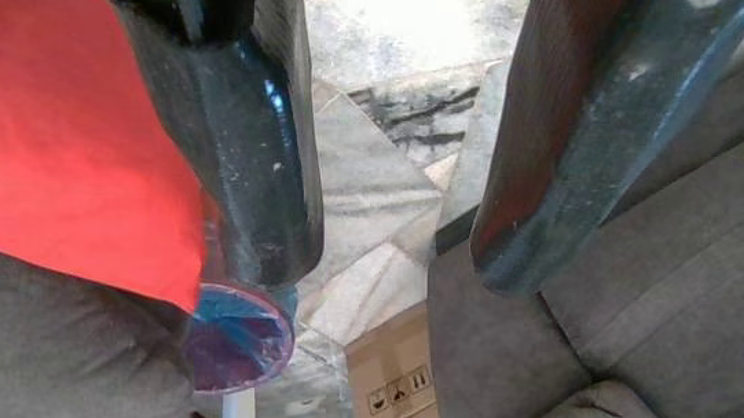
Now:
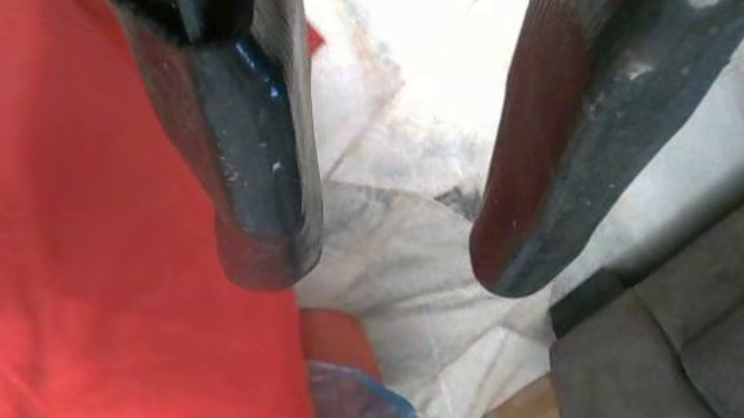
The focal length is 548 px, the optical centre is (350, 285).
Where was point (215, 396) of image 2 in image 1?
[107, 123]
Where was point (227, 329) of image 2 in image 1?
[128, 78]
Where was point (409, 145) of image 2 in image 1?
[331, 32]
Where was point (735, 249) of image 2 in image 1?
hidden
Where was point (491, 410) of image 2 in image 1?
[369, 330]
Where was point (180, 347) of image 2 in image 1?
[80, 70]
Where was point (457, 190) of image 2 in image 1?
[370, 91]
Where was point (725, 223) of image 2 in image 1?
hidden
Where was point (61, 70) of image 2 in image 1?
out of view
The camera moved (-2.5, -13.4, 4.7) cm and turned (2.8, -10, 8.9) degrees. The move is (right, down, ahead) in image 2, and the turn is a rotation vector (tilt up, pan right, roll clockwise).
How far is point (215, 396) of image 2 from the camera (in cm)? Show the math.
Same point in image 1: (107, 123)
Lens distortion: small
With the camera's turn undone = (107, 123) rotated by (-2.8, 10, -8.9) degrees = (198, 190)
Parallax in y = 190 - 396 = -206 px
Pixels from centre = 190 - 285 = -95 px
Depth = (focal length * move down - pixels from centre * move ahead) / parallax = (548 * (-13.4) - (-95) * 4.7) / (-206) = (-7343.2 - (-446.5)) / (-206) = -6896.7 / (-206) = 33.5 cm
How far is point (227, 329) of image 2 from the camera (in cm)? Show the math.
Same point in image 1: (128, 78)
Lens distortion: small
With the camera's turn undone = (128, 78) rotated by (-2.8, 10, -8.9) degrees = (210, 146)
Parallax in y = 146 - 329 = -183 px
Pixels from centre = 146 - 285 = -139 px
Depth = (focal length * move down - pixels from centre * move ahead) / parallax = (548 * (-13.4) - (-139) * 4.7) / (-183) = (-7343.2 - (-653.3)) / (-183) = -6689.9 / (-183) = 36.6 cm
